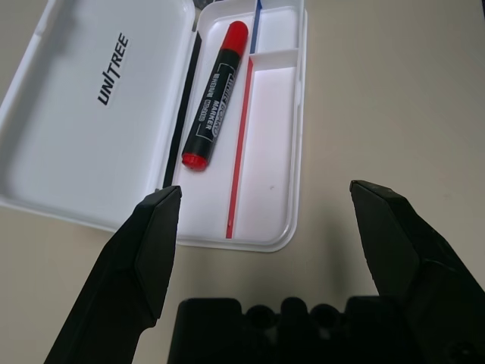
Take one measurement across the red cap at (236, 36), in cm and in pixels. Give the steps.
Physical size ≈ 1.6 cm
Edges: (227, 33), (246, 41)
Size in the image = √((246 - 227)² + (41 - 33)²) = 21 px
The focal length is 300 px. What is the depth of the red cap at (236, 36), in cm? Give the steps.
Distance from the camera = focal length · physical size / size in the image = 300 · 1.6 / 21 = 22.9 cm
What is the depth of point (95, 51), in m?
0.181
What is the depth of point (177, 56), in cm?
23.0
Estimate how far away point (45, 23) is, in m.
0.156
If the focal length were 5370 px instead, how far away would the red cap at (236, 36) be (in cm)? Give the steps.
Distance from the camera = focal length · physical size / size in the image = 5370 · 1.6 / 21 = 409.1 cm
